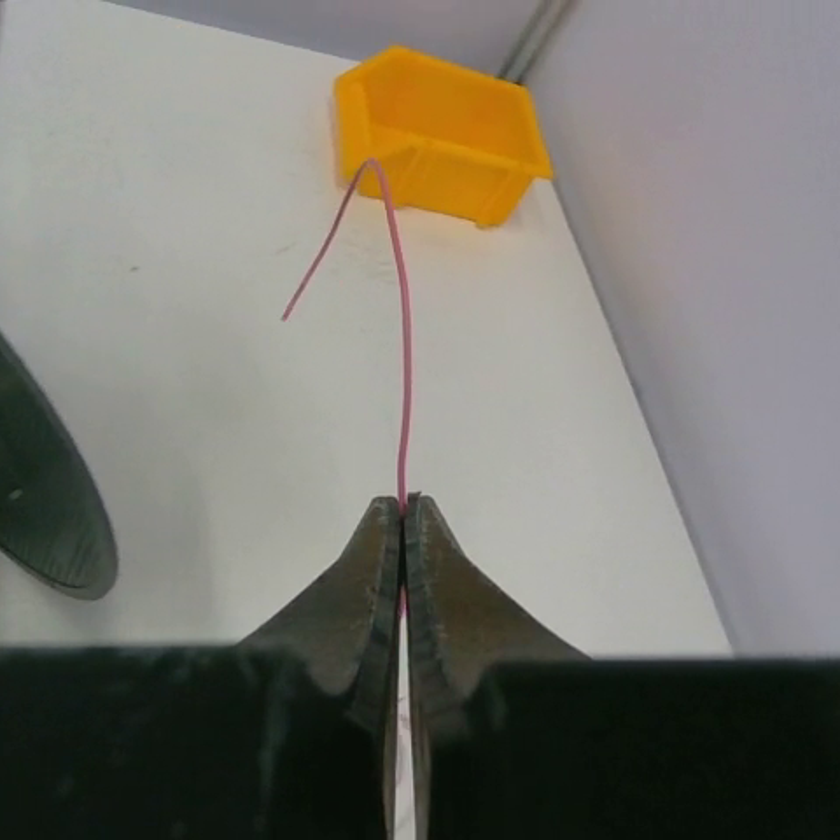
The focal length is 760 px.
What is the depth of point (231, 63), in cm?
67.7
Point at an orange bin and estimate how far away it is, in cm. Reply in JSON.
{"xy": [433, 118], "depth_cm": 72.1}
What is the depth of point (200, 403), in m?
0.50
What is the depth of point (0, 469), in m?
0.28
